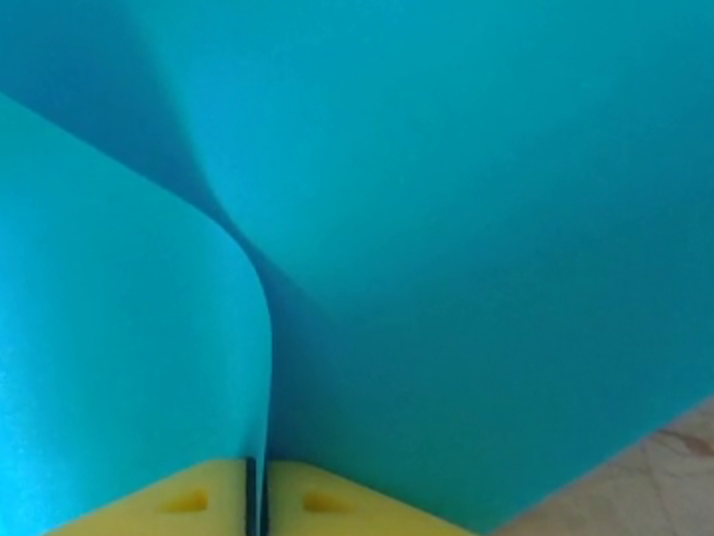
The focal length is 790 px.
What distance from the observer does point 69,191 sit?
3.42 inches

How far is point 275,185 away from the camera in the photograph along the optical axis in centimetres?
7.7

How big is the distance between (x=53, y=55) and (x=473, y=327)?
52 millimetres

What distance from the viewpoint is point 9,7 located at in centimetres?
8.1

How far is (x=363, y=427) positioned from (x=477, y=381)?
0.014m

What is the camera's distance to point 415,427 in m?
0.082

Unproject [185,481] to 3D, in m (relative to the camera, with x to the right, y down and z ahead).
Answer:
(-0.018, 0.022, 0.083)

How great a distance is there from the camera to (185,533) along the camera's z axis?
73 mm

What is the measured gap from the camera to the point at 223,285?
8.4 cm

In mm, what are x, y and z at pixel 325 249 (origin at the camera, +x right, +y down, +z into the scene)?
(-3, -2, 78)

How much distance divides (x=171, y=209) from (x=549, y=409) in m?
0.042

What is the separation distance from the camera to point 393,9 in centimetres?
6.7

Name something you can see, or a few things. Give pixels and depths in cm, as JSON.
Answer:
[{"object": "sheet", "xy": [457, 85], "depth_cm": 6.7}]

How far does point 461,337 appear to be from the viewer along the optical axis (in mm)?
76
